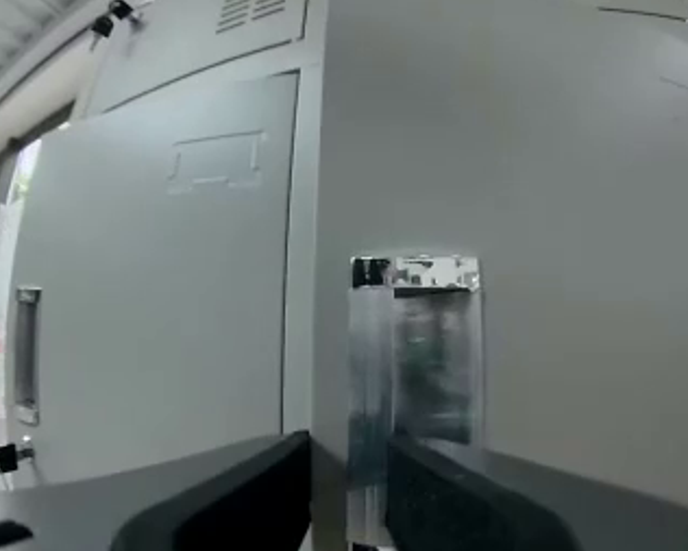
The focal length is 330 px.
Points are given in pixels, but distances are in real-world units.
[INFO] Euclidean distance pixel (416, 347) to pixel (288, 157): 5.2 inches
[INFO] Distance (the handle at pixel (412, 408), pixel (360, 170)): 3.5 inches
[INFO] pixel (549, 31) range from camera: 5.5 inches
